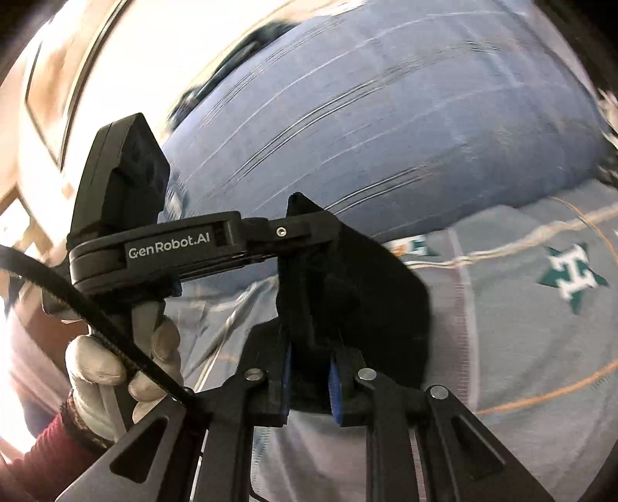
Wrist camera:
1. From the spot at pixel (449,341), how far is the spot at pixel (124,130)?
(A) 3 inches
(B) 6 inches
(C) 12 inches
(C)
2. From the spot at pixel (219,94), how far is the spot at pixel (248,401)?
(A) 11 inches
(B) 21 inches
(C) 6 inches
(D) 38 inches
(B)
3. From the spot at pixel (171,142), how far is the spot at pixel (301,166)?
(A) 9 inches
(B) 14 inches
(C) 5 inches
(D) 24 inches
(B)
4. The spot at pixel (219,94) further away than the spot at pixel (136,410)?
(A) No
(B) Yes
(B)
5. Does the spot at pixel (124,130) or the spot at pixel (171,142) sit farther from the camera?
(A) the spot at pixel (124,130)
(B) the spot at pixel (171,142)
(B)
